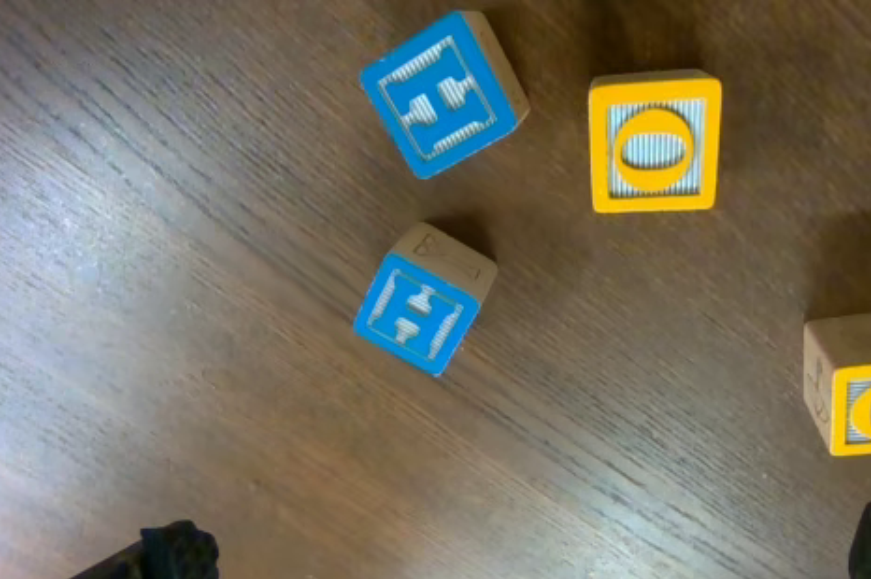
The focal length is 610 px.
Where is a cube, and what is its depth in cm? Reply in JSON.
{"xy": [653, 109], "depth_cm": 14.0}
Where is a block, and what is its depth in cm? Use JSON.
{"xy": [442, 86], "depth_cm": 14.4}
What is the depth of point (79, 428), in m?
0.26
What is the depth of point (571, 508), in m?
0.24
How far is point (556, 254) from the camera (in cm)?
19.3
